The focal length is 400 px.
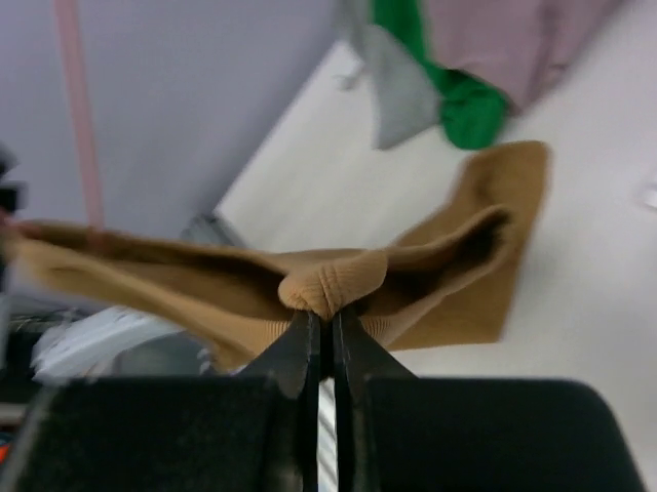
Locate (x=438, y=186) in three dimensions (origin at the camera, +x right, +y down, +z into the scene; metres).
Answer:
(0.139, -0.085, 0.527)

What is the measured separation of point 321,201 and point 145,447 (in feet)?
2.030

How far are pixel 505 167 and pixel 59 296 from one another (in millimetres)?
792

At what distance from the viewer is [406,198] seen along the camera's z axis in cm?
55.0

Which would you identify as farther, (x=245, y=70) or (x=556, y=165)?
(x=245, y=70)

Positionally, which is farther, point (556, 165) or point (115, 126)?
point (115, 126)

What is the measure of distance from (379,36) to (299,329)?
59.2 cm

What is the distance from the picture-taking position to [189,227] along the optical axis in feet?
2.768

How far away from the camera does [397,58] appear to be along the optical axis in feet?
1.958

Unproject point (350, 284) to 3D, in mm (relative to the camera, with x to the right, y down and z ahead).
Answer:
(6, 11, 131)

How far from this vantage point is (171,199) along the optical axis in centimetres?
79.3

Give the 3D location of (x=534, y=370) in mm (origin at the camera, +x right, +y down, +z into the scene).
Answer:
(196, 117, 387)

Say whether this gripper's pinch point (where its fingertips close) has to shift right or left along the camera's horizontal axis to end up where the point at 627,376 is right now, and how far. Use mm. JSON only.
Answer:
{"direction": "right", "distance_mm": 258}

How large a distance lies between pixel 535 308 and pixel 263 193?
1.638ft

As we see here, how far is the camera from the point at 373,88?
2.210 ft

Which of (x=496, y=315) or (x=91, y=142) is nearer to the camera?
(x=496, y=315)

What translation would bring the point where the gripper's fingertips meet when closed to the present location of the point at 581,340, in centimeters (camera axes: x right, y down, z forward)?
(23.5, 6.5, 22.4)

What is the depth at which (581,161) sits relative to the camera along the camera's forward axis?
435 mm

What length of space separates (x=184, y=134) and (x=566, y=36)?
612 millimetres

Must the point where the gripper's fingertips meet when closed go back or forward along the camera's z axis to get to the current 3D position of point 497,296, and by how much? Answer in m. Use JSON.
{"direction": "forward", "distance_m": 0.272}

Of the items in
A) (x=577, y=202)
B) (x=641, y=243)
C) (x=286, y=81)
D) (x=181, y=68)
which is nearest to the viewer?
(x=641, y=243)

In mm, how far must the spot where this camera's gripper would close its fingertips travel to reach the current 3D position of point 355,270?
21

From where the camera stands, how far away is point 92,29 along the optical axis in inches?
22.96

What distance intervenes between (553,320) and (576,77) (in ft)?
0.972

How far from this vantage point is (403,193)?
1.823ft

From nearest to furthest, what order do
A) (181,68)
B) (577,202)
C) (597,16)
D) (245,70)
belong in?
(577,202), (597,16), (181,68), (245,70)

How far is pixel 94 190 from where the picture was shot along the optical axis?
2.295 feet
